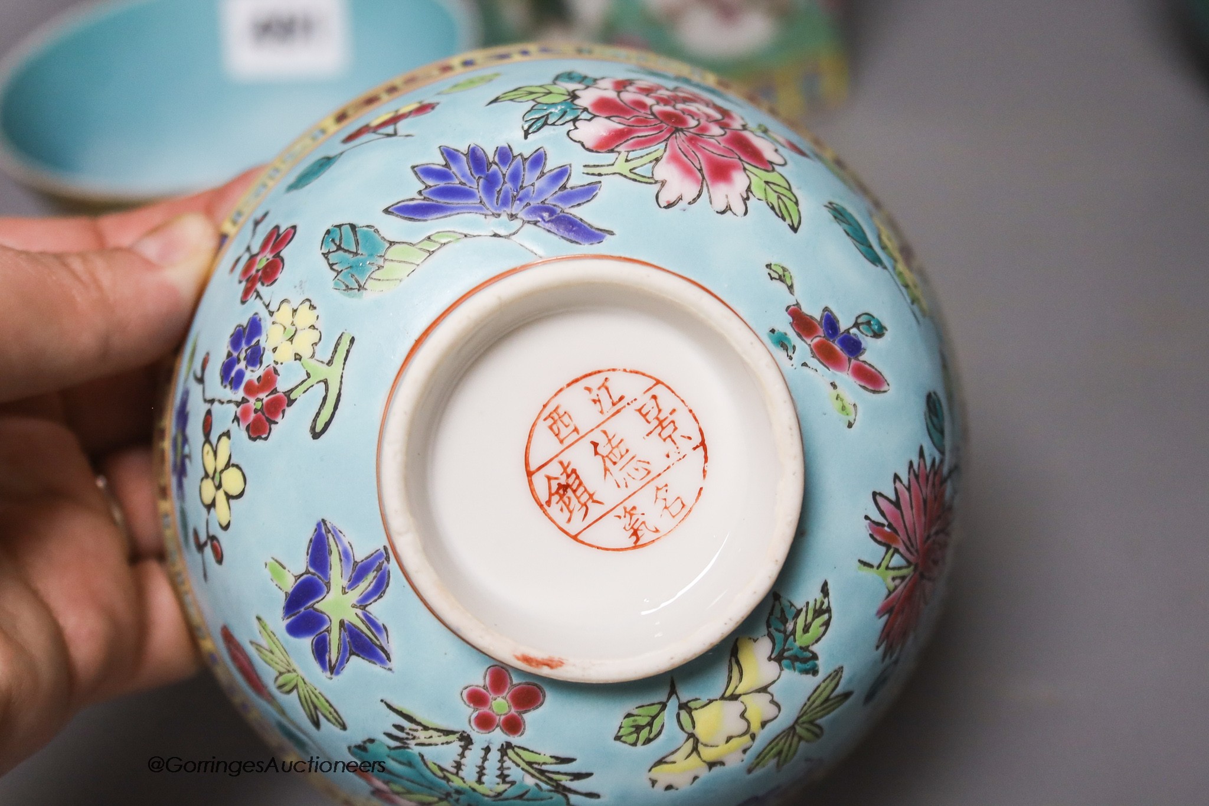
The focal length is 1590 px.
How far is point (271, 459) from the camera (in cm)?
23.2
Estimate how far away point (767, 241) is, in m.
0.234
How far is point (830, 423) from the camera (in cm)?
23.1
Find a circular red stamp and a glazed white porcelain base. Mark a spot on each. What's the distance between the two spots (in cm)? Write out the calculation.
Circular red stamp: pixel (617, 458), depth ≈ 23.0 cm
Glazed white porcelain base: pixel (590, 468), depth ≈ 23.0 cm
Gap across the image ≈ 0.4 cm
Depth gap = 23.0 − 23.0 = 0.0 cm
Straight-line distance = √(gap across the image² + depth gap²) = √(0.4² + 0.0²) = 0.4 cm
